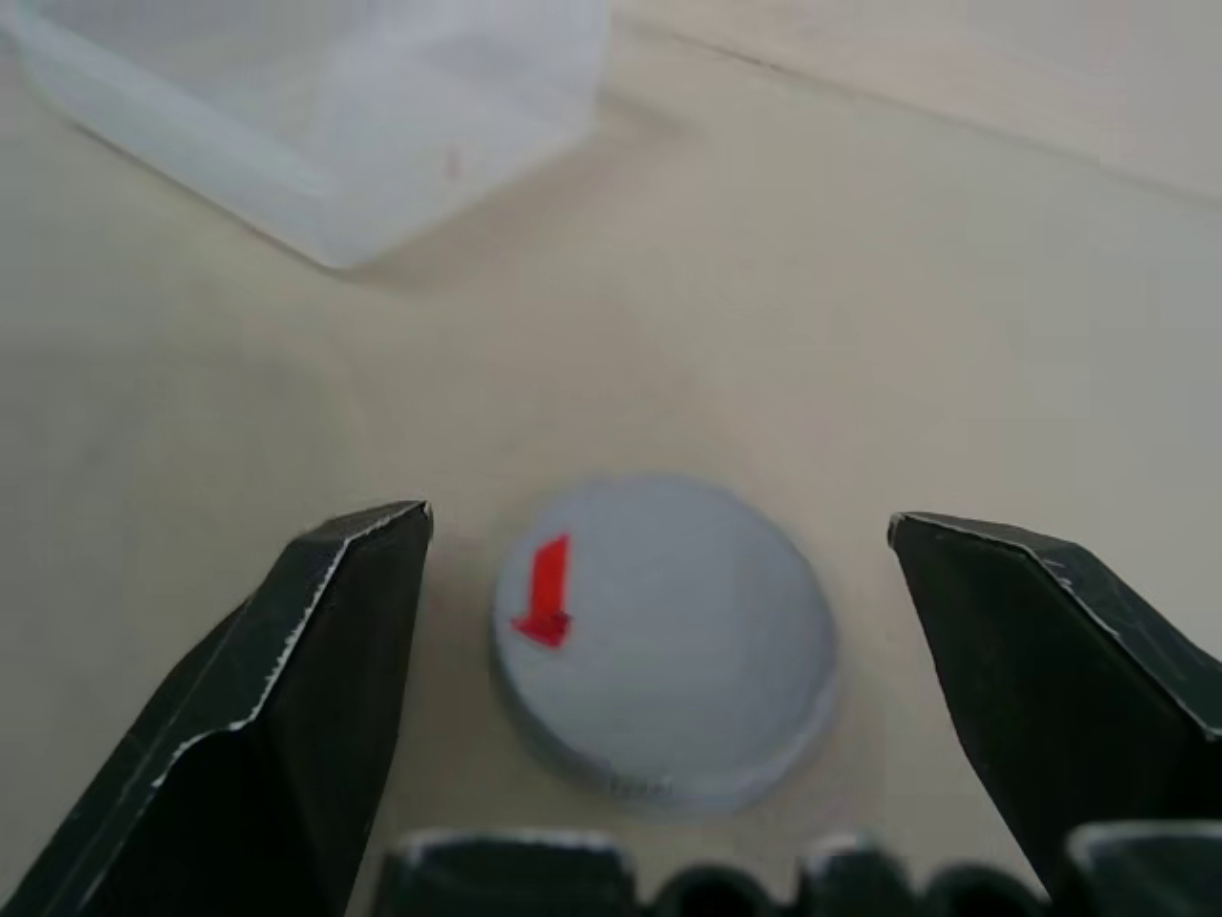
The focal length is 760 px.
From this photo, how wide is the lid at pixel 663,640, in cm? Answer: 4.6 centimetres wide.
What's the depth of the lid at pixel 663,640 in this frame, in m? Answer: 0.099 metres from the camera.
